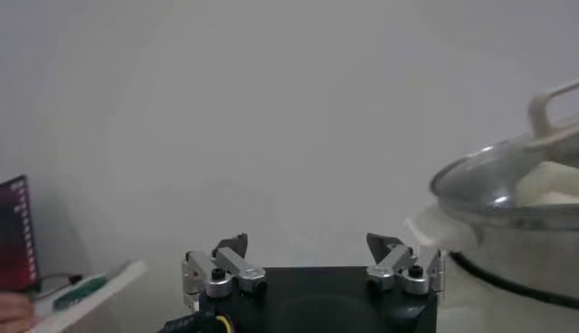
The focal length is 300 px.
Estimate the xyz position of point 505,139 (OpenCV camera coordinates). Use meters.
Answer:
(0.399, -0.055, 0.551)

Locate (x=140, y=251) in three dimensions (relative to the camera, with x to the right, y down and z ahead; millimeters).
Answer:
(-347, 187, 675)

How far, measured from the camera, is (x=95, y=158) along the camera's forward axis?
2.205 feet

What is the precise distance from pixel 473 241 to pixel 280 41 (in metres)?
0.50

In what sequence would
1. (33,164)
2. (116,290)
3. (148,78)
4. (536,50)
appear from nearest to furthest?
(116,290) < (536,50) < (148,78) < (33,164)

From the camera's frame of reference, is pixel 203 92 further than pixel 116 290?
Yes

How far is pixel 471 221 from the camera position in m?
0.25

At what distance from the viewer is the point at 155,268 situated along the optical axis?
0.67m

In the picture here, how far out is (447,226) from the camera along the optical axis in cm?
26.8

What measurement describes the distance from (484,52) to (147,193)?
0.74 meters

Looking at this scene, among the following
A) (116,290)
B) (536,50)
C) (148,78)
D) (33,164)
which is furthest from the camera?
(33,164)

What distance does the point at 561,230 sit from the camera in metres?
0.18

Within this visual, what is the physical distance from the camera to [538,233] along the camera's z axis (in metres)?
0.20

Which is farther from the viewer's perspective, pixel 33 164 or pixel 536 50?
pixel 33 164

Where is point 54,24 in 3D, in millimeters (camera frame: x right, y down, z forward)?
(-531, -322, 658)

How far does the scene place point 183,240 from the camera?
65.9 centimetres

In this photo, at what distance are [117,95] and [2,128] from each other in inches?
12.24

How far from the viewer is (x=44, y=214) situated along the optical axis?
2.305 feet

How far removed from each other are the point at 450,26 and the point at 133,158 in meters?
0.70

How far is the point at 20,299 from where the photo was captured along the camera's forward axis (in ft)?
1.26

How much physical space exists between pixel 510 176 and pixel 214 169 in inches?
20.33

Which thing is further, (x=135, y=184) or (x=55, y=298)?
(x=135, y=184)

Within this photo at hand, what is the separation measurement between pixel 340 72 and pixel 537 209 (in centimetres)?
45.0
